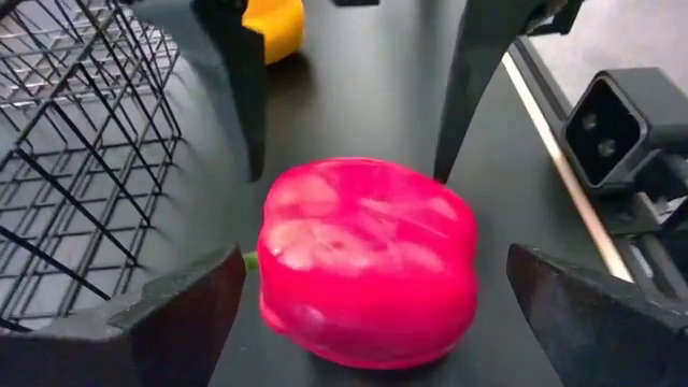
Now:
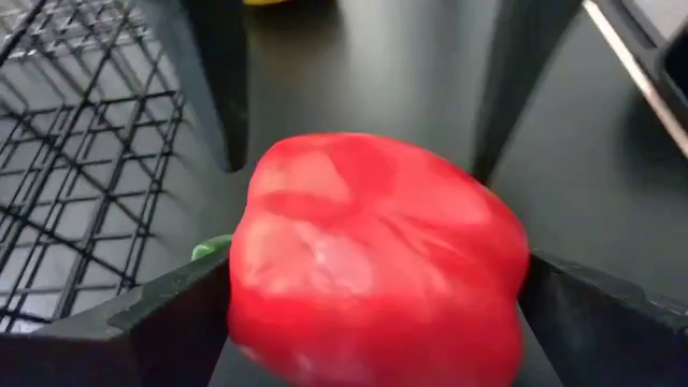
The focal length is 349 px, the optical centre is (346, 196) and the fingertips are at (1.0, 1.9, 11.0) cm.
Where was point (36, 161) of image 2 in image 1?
[37, 199]
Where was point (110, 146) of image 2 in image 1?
[106, 186]
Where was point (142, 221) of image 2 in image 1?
[131, 253]
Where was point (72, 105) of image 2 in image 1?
[74, 149]
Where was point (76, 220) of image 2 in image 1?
[71, 252]
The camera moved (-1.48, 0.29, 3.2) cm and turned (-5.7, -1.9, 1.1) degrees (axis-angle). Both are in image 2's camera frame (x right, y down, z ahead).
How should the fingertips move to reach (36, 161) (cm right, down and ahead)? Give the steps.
Same point in image 1: (37, 199)
Lens distortion: small
Without the rotation = (37, 199) rotated by (5.7, 1.9, -1.1) degrees = (56, 170)
Parallax in x = 56 - 36 = 20 px
Pixels from centre = 56 - 346 = -290 px
Depth = (focal length * move right - pixels from centre * move ahead) / parallax = (349 * (-1.48) - (-290) * 3.2) / 20 = (-516.52 - (-928)) / 20 = 411.48 / 20 = 20.6 cm
Right of the camera ≈ -18.6 cm
Down from the camera ≈ -2.1 cm
Offset = (right, down, depth) - fingertips = (-18.6, -2.1, 20.6) - (1.0, 1.9, 11.0) = (-19.6, -4.0, 9.6) cm
Between the fingers? no
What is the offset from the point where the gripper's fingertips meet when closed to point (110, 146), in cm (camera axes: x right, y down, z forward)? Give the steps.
Same point in image 1: (106, 186)
Lens distortion: small, but the parallax is too slight for a reliable depth
Estimated depth ≈ 21.0 cm
Right of the camera ≈ -14.4 cm
Down from the camera ≈ -3.0 cm
Offset = (right, down, depth) - fingertips = (-14.4, -3.0, 21.0) - (1.0, 1.9, 11.0) = (-15.4, -4.9, 10.0) cm
Between the fingers? no
